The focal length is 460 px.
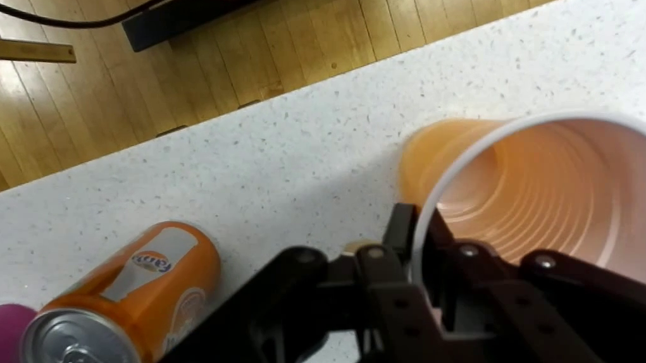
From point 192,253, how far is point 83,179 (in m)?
0.096

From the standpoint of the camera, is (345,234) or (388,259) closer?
(388,259)

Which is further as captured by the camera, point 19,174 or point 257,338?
point 19,174

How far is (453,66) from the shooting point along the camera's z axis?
0.259 m

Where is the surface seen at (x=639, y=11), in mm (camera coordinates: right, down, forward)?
(165, -89, 243)

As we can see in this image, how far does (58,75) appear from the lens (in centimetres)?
133.4

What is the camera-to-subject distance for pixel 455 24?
4.065 feet

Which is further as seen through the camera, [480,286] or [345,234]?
[345,234]

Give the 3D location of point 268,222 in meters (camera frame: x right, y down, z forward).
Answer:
(-0.034, 0.026, 0.294)

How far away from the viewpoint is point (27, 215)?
312 millimetres

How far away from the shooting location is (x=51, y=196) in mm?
307

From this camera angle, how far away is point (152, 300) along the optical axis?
0.219 metres

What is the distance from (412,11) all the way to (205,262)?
1108mm

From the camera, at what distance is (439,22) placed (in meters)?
1.233

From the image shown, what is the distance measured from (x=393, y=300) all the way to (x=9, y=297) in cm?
33.7

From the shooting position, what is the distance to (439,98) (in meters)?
0.264

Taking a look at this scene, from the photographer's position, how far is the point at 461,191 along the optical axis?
0.266 metres

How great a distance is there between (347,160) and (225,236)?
0.307 ft

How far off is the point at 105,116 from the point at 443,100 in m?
1.288

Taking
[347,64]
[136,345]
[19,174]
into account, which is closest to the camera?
[136,345]

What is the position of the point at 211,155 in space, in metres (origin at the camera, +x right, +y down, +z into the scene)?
(-0.069, -0.016, 0.288)

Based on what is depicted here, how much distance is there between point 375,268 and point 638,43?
220 millimetres

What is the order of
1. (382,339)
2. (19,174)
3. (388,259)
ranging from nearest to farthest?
1. (382,339)
2. (388,259)
3. (19,174)
